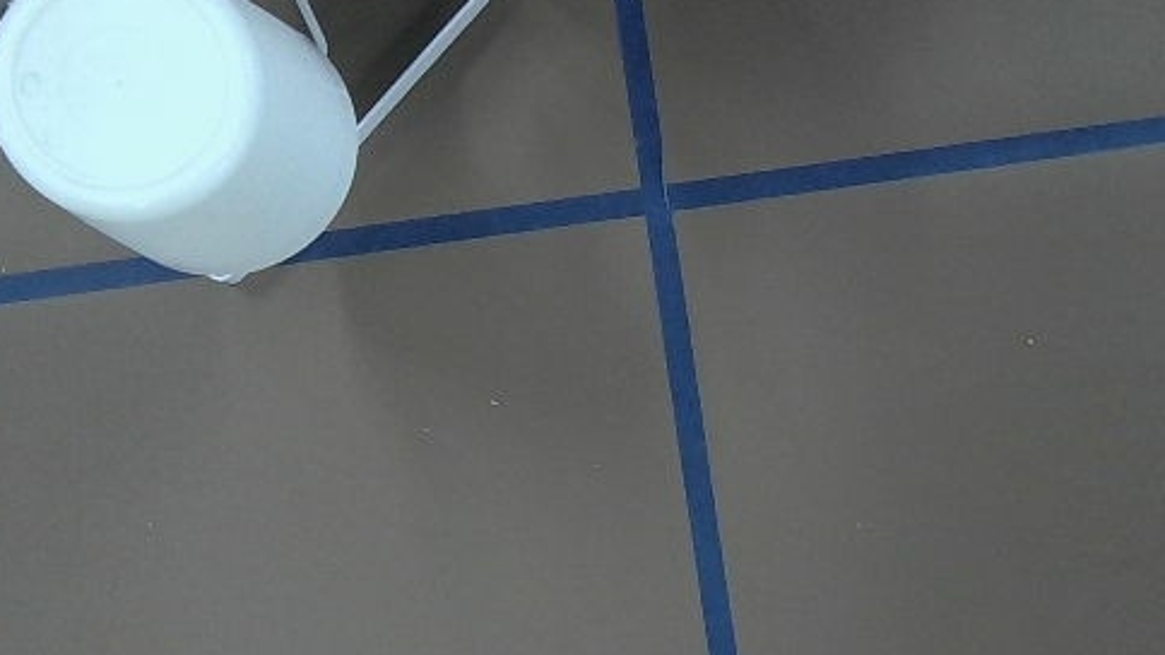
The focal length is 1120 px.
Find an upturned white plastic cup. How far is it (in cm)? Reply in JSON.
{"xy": [172, 116], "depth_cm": 23.4}
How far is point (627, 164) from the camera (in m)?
0.399
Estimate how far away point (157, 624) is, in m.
0.390
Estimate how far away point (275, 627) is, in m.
0.391
